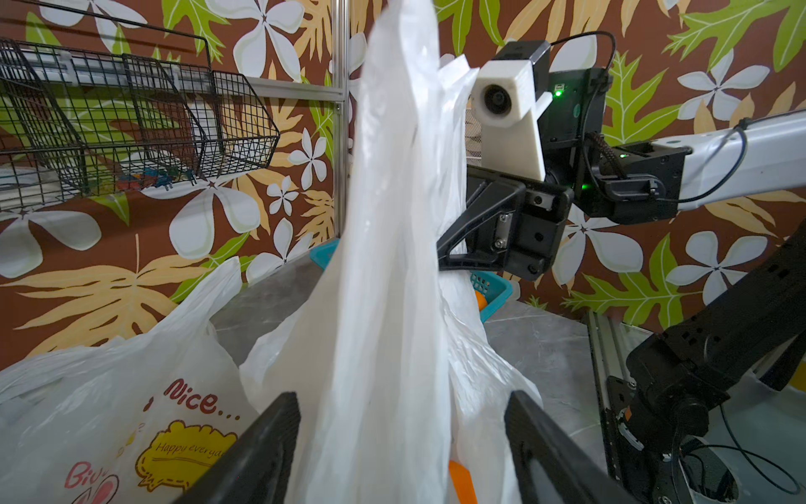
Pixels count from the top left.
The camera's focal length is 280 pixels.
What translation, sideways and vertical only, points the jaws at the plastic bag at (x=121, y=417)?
28.2 cm left, then 18.2 cm down

